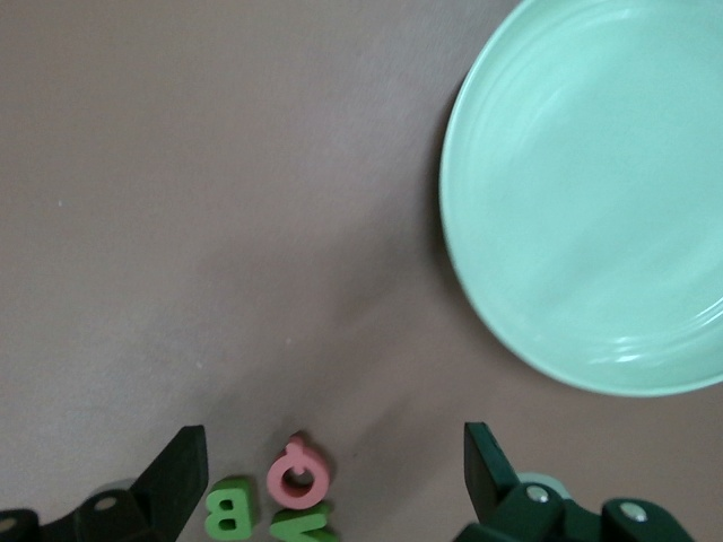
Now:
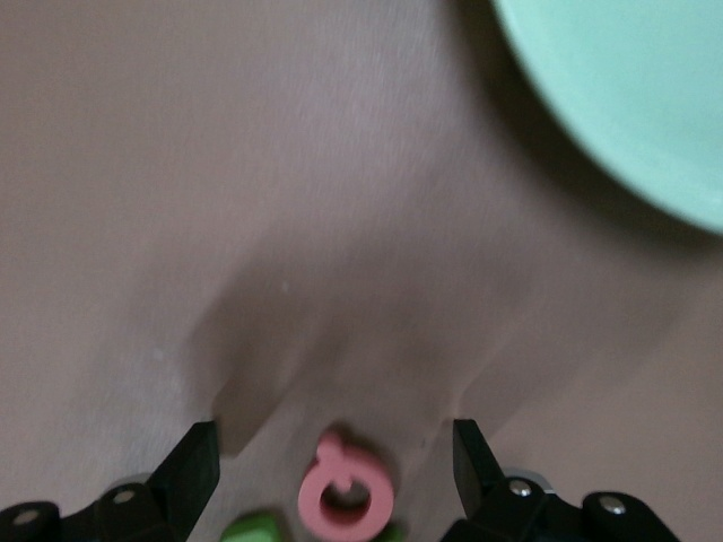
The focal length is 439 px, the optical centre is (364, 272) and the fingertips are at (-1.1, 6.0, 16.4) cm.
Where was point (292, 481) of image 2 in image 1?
[265, 462]
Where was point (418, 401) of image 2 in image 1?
[357, 428]
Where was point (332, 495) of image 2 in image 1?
[290, 476]
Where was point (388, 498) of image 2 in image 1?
[324, 484]
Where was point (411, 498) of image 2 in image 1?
[340, 488]
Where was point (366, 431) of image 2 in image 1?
[320, 440]
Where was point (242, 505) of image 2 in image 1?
[230, 471]
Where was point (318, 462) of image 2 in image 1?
[285, 454]
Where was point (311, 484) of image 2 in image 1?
[277, 467]
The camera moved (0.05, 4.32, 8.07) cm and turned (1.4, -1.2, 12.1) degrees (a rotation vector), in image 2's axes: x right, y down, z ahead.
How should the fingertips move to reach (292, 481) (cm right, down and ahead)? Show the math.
In image 1: (265, 462)
Lens distortion: small
With the camera's turn undone = (265, 462) rotated by (-1.4, 1.2, -12.1) degrees = (317, 490)
Parallax in x = 317 - 292 = 25 px
Pixels from centre = 317 - 364 = -47 px
Depth = (focal length * move right - pixels from centre * move ahead) / parallax = (439 * 0.05 - (-47) * 8.07) / 25 = (21.95 - (-379.29)) / 25 = 401.24 / 25 = 16.0 cm
Right of the camera = (x - centre x) * depth / focal length = (292 - 364) * 16.0 / 439 = -2.6 cm
Down from the camera = (y - centre y) * depth / focal length = (481 - 272) * 16.0 / 439 = 7.6 cm
Offset = (right, down, depth) - fingertips = (-2.6, 7.6, 16.0) - (-1.1, 6.0, 16.4) = (-1.5, 1.6, -0.4) cm
Would the fingertips close on that exact spot? maybe
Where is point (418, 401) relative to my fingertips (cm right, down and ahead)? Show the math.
In image 1: (357, 428)
Lens distortion: small
With the camera's turn undone = (357, 428) rotated by (-1.4, 1.2, -12.1) degrees = (400, 437)
Parallax in y = 437 - 401 = 36 px
Pixels from centre = 437 - 272 = 165 px
Depth = (focal length * move down - pixels from centre * move ahead) / parallax = (439 * 4.32 - 165 * 8.07) / 36 = (1896.48 - 1331.55) / 36 = 564.93 / 36 = 15.7 cm
Right of the camera = (x - centre x) * depth / focal length = (418 - 364) * 15.7 / 439 = 1.9 cm
Down from the camera = (y - centre y) * depth / focal length = (401 - 272) * 15.7 / 439 = 4.6 cm
Offset = (right, down, depth) - fingertips = (1.9, 4.6, 15.7) - (-1.1, 6.0, 16.4) = (3.0, -1.4, -0.7) cm
Would the fingertips close on that exact spot? maybe
